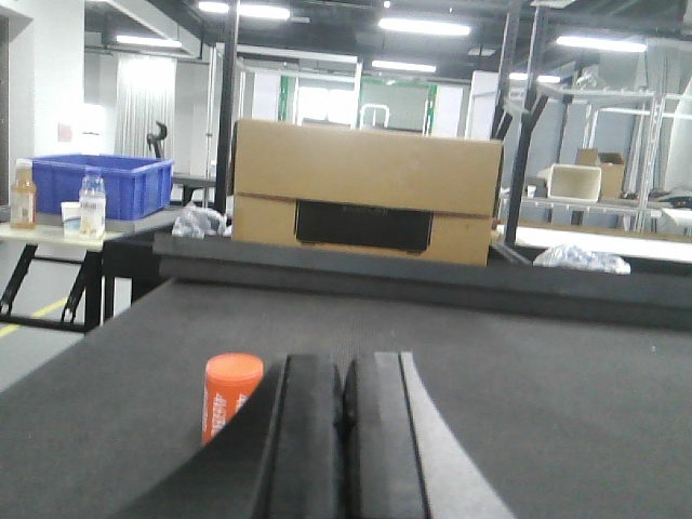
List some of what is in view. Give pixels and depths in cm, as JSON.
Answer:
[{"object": "orange container", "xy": [229, 393], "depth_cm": 41.4}]

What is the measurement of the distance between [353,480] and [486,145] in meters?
0.93

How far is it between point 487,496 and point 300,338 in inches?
26.34

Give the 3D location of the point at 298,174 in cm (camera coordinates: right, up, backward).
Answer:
(-6.4, 11.1, -94.6)

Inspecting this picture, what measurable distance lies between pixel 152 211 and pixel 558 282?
1333 mm

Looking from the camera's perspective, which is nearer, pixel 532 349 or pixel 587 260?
pixel 532 349

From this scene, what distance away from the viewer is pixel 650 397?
0.65 metres

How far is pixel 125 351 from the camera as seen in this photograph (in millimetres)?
652

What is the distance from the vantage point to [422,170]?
94.1 centimetres

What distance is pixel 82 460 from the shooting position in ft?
1.42

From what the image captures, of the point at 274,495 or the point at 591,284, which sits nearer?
the point at 274,495

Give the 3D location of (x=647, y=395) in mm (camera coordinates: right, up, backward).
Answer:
(373, -189, -649)

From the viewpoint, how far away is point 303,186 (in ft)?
3.12

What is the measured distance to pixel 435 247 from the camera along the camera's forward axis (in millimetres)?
968

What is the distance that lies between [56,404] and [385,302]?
556 millimetres

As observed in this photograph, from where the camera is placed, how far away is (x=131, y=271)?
4.570 feet

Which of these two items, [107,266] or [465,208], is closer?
[465,208]

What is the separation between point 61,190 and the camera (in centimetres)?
162.8
